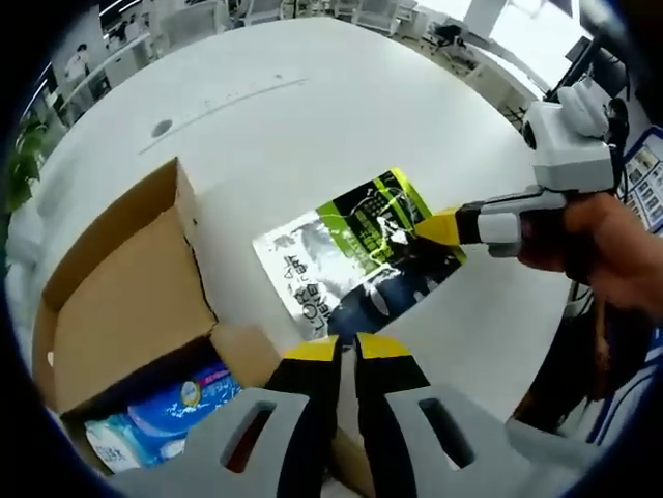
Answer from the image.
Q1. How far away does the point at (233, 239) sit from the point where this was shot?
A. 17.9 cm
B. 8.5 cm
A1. A. 17.9 cm

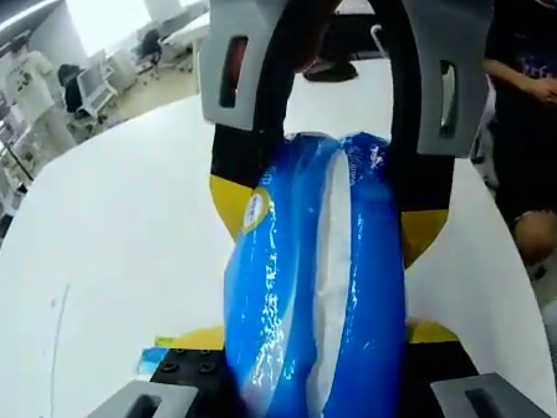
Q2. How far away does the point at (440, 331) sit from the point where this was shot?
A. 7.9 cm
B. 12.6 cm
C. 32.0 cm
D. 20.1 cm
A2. A. 7.9 cm

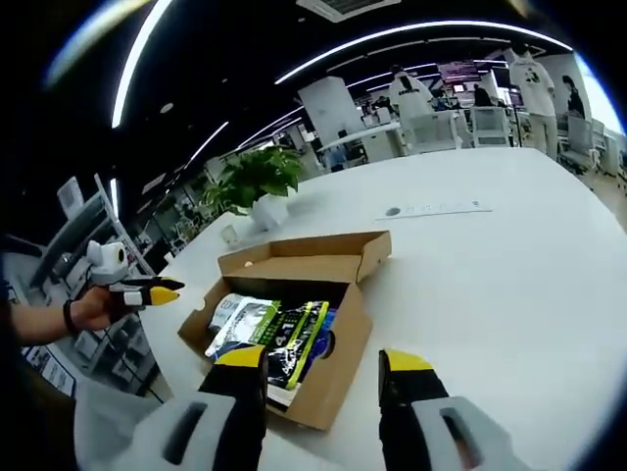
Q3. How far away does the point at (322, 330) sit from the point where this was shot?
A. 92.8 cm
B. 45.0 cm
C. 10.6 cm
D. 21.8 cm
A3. D. 21.8 cm

